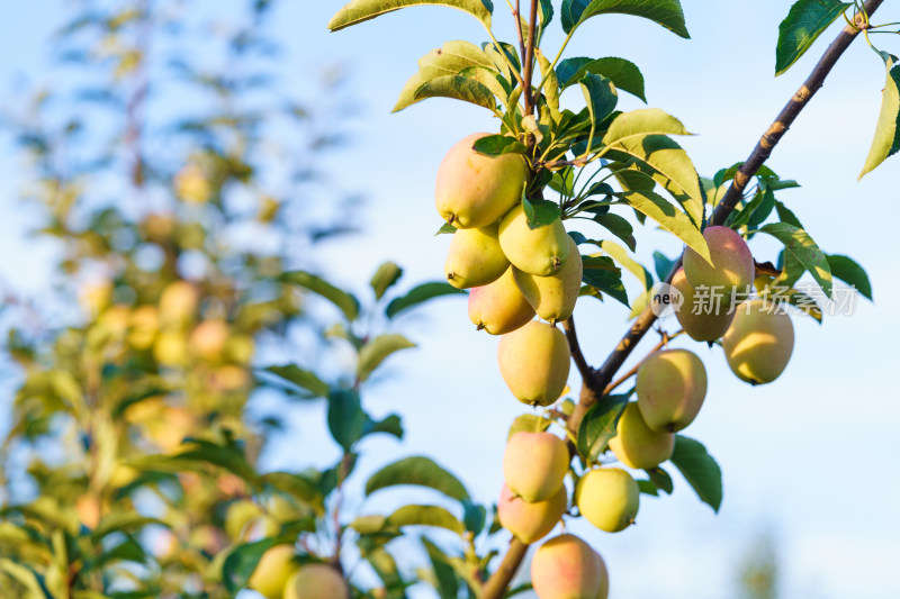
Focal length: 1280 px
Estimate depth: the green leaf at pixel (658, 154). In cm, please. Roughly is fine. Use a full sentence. From the viewpoint of this photo, the green leaf at pixel (658, 154) is 72 centimetres away.
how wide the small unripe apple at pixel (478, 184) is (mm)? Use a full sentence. To grasp the small unripe apple at pixel (478, 184), the gripper must open about 54 millimetres.
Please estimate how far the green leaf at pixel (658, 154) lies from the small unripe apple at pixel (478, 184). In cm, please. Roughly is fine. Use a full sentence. Measured in 3D, the distance from the green leaf at pixel (658, 154) to the small unripe apple at pixel (478, 184) is 10 centimetres.
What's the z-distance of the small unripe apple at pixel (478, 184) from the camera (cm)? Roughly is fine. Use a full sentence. The small unripe apple at pixel (478, 184) is at a depth of 70 centimetres.
